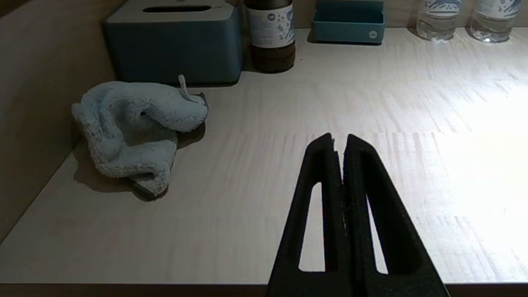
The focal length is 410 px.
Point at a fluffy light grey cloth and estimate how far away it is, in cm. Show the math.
Position in the image: (131, 114)
Opposite edges: (104, 174), (155, 83)
Apparent size = √((155 - 104)² + (174 - 83)²) = 104 px
Physical size ≈ 10.3 cm
Distance from the camera = focal length × physical size / apparent size = 410 × 10.3 / 104 = 40.6 cm
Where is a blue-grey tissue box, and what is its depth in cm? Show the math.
Position in the image: (172, 35)
Opposite edges: (106, 42), (240, 40)
Apparent size = √((240 - 106)² + (42 - 40)²) = 134 px
Physical size ≈ 16.5 cm
Distance from the camera = focal length × physical size / apparent size = 410 × 16.5 / 134 = 50.5 cm
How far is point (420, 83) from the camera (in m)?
0.556
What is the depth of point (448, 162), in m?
0.424
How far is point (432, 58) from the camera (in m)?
0.613
